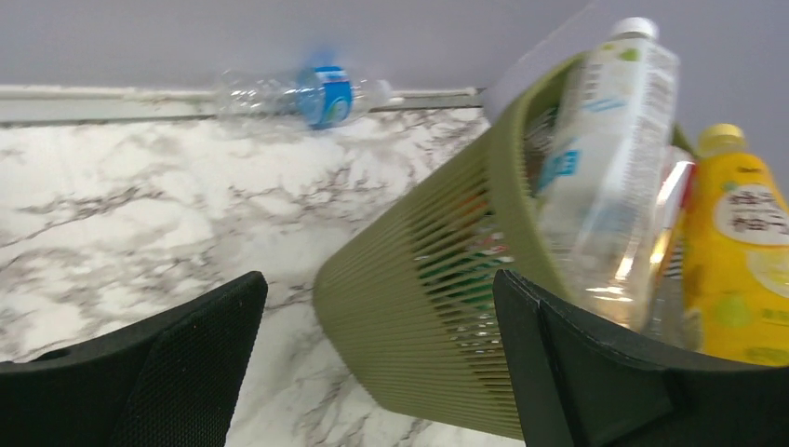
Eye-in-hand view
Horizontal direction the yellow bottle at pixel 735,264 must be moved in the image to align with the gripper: left.
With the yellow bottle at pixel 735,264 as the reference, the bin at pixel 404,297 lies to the left in the picture.
